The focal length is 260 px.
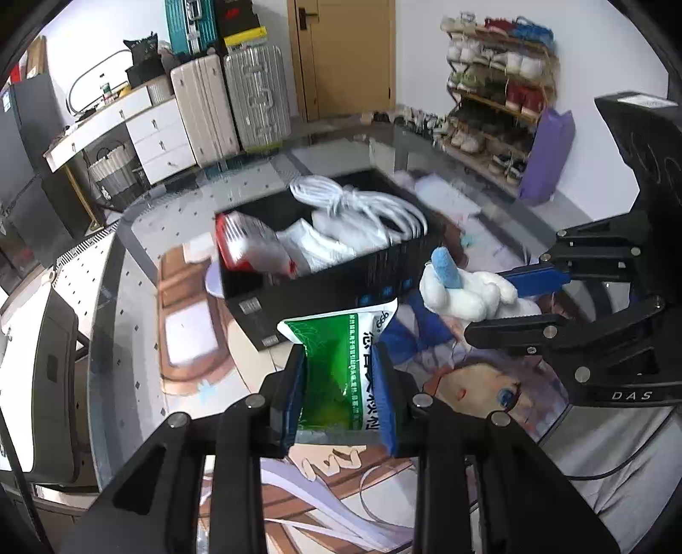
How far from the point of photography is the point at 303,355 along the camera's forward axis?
4.26 inches

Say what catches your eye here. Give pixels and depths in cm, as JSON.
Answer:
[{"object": "box", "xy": [341, 290], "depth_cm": 19.7}, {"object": "packet", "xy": [336, 362], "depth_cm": 11.2}]

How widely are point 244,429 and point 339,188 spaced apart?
21.3cm

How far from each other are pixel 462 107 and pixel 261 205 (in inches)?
68.14

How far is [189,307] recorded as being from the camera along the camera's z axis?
24.7cm

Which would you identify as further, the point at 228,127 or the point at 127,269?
the point at 228,127

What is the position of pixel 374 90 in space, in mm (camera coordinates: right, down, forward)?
(322, -1729, 1884)

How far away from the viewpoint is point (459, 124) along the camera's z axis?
135.2 centimetres

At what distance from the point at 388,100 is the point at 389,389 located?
264.2cm

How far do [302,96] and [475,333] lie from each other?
2.225 metres

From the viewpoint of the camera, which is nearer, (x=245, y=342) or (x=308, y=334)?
(x=308, y=334)

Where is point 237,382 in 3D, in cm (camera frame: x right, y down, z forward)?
(-8.5, 8.3, 19.7)

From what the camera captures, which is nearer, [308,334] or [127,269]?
[308,334]

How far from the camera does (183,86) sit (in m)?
0.940

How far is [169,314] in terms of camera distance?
24.1 cm

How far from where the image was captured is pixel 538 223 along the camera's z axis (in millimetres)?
318

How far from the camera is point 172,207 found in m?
1.154

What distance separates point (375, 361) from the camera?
104 millimetres
